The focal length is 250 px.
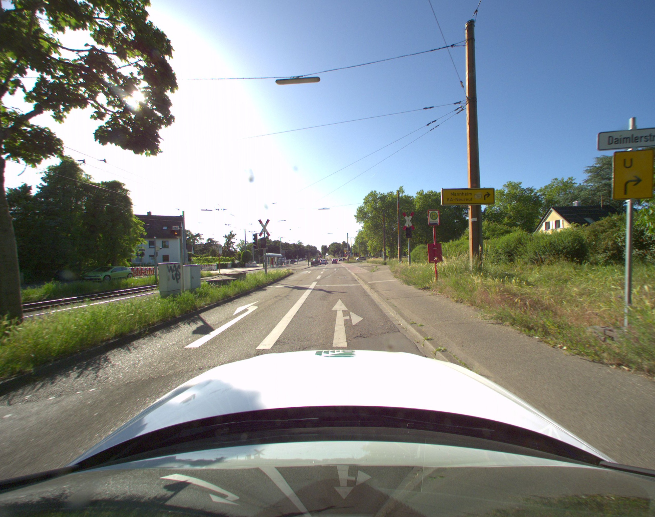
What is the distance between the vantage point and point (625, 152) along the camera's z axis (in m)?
3.21

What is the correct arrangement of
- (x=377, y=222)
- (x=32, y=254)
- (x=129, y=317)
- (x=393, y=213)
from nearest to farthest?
(x=129, y=317)
(x=32, y=254)
(x=393, y=213)
(x=377, y=222)

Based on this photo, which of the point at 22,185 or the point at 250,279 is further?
the point at 22,185

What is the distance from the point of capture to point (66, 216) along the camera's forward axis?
80.4 ft

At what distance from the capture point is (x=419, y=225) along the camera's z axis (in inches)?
2147

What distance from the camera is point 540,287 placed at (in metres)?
5.73

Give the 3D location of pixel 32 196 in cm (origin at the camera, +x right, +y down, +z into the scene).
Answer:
(-2694, -539, 2207)

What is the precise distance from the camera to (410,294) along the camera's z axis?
8.37 meters

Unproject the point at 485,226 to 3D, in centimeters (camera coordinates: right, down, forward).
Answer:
(1661, -327, 2656)

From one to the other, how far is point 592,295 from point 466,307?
7.21ft

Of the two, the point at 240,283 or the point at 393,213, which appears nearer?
the point at 240,283

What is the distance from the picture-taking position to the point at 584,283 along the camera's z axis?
548 cm

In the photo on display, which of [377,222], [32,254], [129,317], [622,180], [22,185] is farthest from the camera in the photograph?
[377,222]

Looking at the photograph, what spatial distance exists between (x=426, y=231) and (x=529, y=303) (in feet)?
174

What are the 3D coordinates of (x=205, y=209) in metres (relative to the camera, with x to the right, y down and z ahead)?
(-17.67, -6.52, 34.26)

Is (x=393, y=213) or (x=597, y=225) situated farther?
(x=393, y=213)

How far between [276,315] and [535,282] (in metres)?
6.10

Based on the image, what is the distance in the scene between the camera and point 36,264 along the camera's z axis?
1990cm

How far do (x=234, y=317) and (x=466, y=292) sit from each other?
19.8ft

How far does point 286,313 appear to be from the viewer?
675 centimetres

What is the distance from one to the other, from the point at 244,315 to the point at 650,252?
16.7m

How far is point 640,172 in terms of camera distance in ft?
10.4

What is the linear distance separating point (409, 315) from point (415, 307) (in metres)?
0.86
